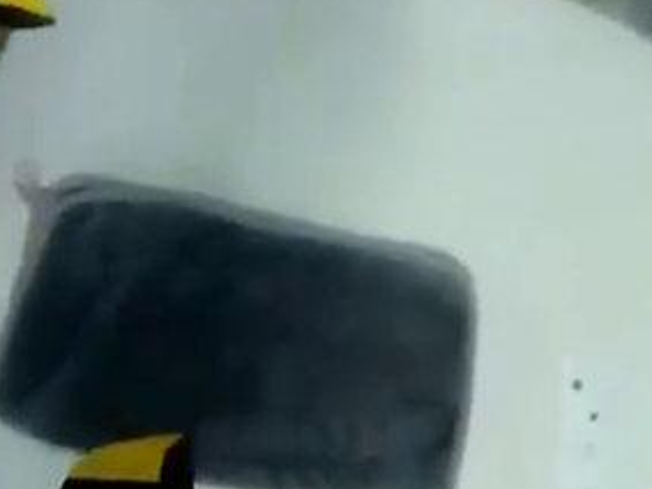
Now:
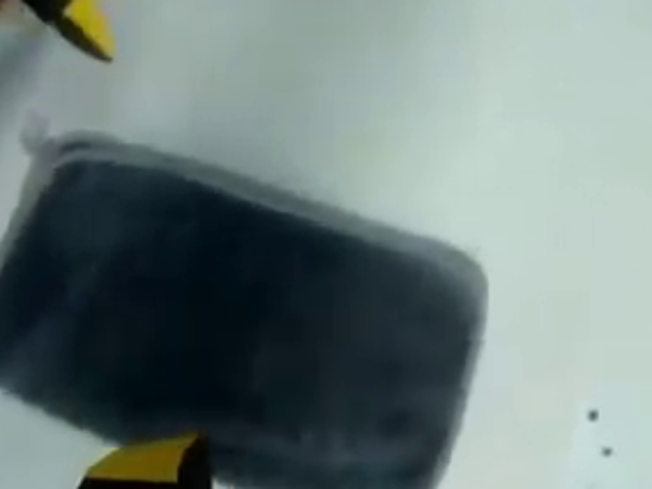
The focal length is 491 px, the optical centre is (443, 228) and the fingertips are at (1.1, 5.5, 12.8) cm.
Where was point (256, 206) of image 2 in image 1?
[254, 229]
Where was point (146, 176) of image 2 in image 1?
[150, 210]
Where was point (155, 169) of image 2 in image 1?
[158, 203]
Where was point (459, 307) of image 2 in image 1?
[452, 305]
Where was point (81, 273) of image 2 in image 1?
[99, 308]
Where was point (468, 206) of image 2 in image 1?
[443, 217]
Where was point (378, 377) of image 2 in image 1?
[388, 374]
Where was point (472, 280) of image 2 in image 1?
[461, 280]
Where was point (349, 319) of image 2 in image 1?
[356, 322]
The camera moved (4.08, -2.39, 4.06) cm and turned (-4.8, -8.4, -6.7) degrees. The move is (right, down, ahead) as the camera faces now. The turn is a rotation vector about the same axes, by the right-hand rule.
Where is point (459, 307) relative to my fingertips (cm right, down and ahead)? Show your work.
Match in image 1: (452, 305)
Lens distortion: small
Without the rotation = (452, 305) rotated by (4.8, 8.4, 6.7) degrees = (517, 269)
Shift in x = 517 - 459 = 58 px
Pixels from centre = 517 - 443 = 74 px
Depth = (focal length * move right - pixels from centre * move ahead) / shift = (491 * 4.08 - 74 * 4.06) / 58 = (2003.28 - 300.44) / 58 = 1702.84 / 58 = 29.4 cm
Right of the camera = (x - centre x) * depth / focal length = (459 - 443) * 29.4 / 491 = 1.0 cm
Down from the camera = (y - centre y) * depth / focal length = (307 - 228) * 29.4 / 491 = 4.7 cm
Offset = (right, down, depth) - fingertips = (1.0, 4.7, 29.4) - (1.1, 5.5, 12.8) = (-0.1, -0.8, 16.6) cm
Is that point where the fingertips would close? no
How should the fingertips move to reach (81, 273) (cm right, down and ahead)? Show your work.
Match in image 1: (99, 308)
Lens distortion: too large to triangulate
Estimated depth: about 24.1 cm
Right of the camera: about -22.3 cm
Down from the camera: about 2.8 cm
Offset = (right, down, depth) - fingertips = (-22.3, 2.8, 24.1) - (1.1, 5.5, 12.8) = (-23.4, -2.7, 11.3) cm
Is that point where the fingertips would close? no
